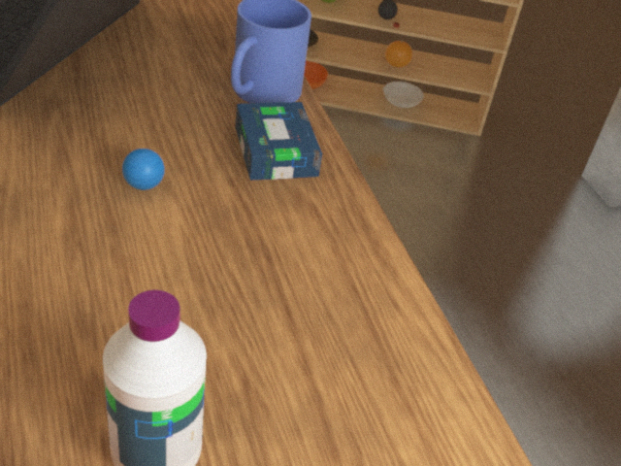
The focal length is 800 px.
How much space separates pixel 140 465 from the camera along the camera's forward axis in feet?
1.73

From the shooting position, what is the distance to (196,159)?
0.82 meters

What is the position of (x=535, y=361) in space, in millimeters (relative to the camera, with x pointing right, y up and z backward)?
(507, -290, -1800)

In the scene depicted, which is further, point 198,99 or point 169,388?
point 198,99

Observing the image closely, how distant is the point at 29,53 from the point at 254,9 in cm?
25.8

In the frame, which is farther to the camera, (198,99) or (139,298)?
(198,99)

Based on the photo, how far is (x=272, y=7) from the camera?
0.91 meters

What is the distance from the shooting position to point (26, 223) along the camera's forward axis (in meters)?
0.72

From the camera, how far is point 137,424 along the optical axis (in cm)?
49.6

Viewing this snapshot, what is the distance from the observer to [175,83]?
0.92 m

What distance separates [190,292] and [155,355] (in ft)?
0.68

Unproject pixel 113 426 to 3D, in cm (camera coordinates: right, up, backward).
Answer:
(-12.8, -12.6, -51.7)

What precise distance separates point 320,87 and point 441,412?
2.01 m

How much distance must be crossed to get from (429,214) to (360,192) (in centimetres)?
136.3

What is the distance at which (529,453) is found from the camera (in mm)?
1615

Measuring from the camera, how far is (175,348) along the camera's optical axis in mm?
479

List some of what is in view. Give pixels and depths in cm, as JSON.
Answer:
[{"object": "bottle", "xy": [154, 385], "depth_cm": 47.6}, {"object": "box", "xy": [277, 141], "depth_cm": 80.5}, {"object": "ball", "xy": [143, 169], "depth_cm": 74.4}, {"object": "mug", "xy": [270, 50], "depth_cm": 85.7}]

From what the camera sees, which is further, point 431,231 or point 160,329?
point 431,231
